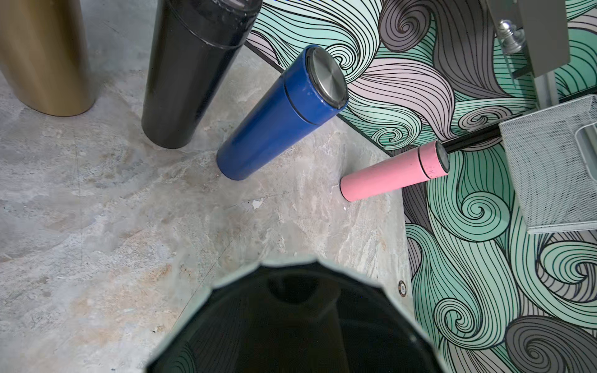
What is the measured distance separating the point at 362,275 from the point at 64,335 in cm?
49.8

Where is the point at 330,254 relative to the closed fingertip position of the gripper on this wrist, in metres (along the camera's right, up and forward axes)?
(0.078, -0.081, 0.363)

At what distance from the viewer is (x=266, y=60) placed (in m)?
0.50

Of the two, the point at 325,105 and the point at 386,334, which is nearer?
the point at 386,334

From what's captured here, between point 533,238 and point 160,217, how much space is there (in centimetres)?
82.2

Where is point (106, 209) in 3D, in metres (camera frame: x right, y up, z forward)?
(-0.222, -0.022, 0.247)

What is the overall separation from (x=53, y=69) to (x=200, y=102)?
4.75 inches

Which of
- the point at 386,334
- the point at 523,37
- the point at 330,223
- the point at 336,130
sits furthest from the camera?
the point at 336,130

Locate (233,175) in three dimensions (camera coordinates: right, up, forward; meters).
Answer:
(-0.099, 0.022, 0.341)

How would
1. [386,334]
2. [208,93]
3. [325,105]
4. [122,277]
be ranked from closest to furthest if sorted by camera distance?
1. [386,334]
2. [325,105]
3. [208,93]
4. [122,277]

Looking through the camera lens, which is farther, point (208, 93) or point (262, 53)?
point (262, 53)

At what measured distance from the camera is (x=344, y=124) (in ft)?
2.03

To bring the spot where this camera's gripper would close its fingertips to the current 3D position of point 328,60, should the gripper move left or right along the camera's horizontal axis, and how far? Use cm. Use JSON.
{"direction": "right", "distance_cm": 3.2}

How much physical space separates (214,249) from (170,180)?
0.11 meters

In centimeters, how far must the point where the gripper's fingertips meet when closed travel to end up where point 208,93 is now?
20.8

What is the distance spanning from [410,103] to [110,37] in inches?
26.45

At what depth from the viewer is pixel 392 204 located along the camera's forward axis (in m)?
0.70

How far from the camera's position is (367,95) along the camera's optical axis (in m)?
0.59

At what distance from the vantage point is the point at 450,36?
1.447ft

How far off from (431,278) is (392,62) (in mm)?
617

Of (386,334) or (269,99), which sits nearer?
(386,334)

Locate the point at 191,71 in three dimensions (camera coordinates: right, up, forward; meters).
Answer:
(-0.089, 0.096, 0.181)

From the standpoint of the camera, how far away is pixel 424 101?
0.59 meters

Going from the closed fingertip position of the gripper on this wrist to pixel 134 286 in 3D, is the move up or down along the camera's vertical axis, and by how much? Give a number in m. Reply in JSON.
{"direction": "down", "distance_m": 0.056}

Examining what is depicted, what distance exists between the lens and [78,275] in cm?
22.1

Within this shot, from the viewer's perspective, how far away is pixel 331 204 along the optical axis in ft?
1.64

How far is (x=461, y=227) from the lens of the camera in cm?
64.8
